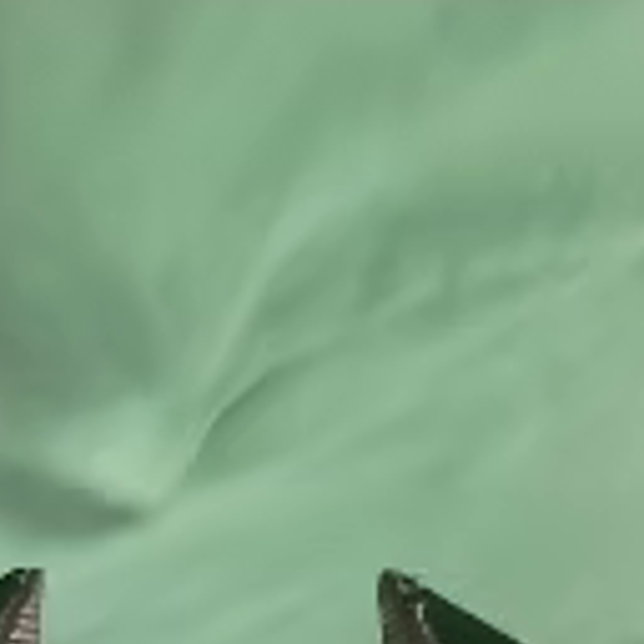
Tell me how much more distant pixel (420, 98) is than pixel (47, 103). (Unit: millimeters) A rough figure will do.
31 mm
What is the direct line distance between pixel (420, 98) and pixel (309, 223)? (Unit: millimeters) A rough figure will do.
29 mm
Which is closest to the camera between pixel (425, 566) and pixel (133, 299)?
Pixel (133, 299)
